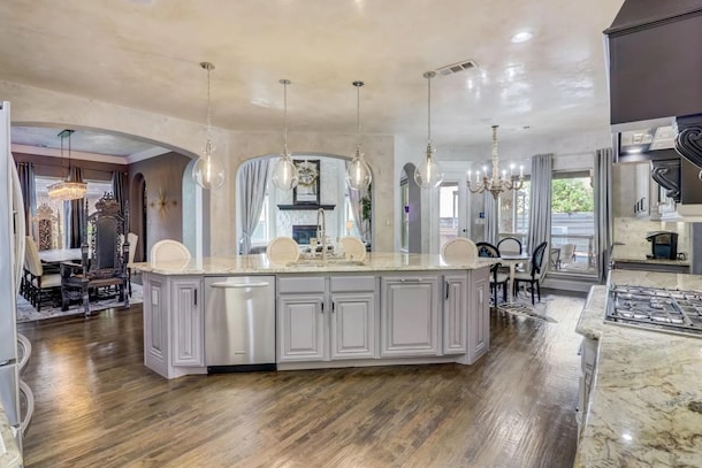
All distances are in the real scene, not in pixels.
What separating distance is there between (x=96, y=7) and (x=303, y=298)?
263cm

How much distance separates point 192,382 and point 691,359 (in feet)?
10.5

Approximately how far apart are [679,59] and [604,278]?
262 inches

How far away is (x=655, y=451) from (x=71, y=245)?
10.4m

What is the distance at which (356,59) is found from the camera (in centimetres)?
347

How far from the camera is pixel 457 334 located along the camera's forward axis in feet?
11.4

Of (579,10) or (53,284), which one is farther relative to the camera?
(53,284)

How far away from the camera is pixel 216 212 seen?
604 centimetres

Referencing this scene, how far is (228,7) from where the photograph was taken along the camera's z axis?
2.61 m

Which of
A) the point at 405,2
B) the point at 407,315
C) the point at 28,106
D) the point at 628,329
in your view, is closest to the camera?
the point at 628,329

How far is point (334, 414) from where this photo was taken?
2.61m

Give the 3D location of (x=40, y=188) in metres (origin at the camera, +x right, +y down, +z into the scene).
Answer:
(-6.66, -0.99, 8.03)

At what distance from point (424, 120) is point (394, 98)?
1.18 meters

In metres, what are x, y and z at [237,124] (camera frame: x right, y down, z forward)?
(-1.74, -1.68, 5.80)

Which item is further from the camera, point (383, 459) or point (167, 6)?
point (167, 6)

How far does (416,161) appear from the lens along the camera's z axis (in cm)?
733

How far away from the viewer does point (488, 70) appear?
149 inches

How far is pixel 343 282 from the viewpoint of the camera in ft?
11.0

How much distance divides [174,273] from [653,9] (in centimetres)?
321

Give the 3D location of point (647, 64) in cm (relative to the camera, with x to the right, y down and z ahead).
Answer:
(91, -52, 118)

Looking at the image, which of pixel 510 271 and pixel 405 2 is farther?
pixel 510 271

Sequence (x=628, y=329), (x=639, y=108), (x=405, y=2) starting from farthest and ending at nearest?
(x=405, y=2)
(x=628, y=329)
(x=639, y=108)

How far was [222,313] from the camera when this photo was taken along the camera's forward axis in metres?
3.26
